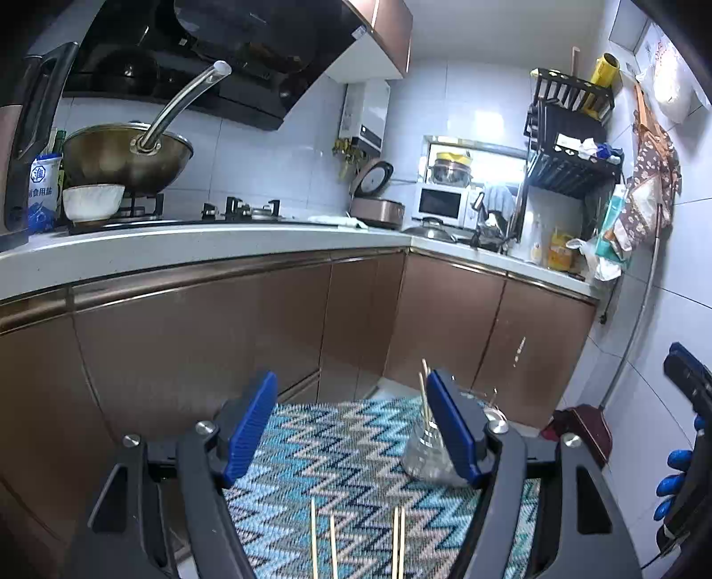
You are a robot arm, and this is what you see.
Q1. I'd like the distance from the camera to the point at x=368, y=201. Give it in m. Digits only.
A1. 1.517

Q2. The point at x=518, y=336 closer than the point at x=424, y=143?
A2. yes

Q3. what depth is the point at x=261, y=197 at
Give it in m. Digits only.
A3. 1.087

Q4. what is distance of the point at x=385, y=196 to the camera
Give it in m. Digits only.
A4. 1.749

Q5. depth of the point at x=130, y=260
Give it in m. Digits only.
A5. 0.248

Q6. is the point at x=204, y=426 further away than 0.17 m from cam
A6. no

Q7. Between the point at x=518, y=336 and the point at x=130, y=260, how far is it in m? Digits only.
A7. 1.258

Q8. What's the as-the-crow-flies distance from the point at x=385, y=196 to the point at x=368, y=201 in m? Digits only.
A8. 0.295

